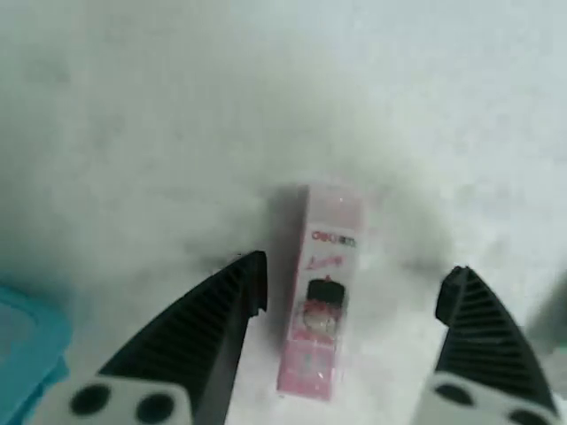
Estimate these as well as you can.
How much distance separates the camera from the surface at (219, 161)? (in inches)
I'd say 4.8 inches.

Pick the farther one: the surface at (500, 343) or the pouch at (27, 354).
The pouch at (27, 354) lies farther out.

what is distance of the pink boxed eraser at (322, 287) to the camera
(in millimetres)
About 121 millimetres from the camera.

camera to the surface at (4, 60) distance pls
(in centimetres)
I'd estimate 11.5 centimetres.

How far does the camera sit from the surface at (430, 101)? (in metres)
I'd estimate 0.120 metres.

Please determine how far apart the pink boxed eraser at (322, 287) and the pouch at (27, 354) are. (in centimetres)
Somewhere around 8.9 centimetres.

